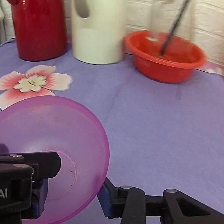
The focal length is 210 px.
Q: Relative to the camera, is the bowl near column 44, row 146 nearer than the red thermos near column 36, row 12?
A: Yes.
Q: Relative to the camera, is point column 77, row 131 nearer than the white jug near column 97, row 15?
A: Yes.
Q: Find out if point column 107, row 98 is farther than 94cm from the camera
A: No.
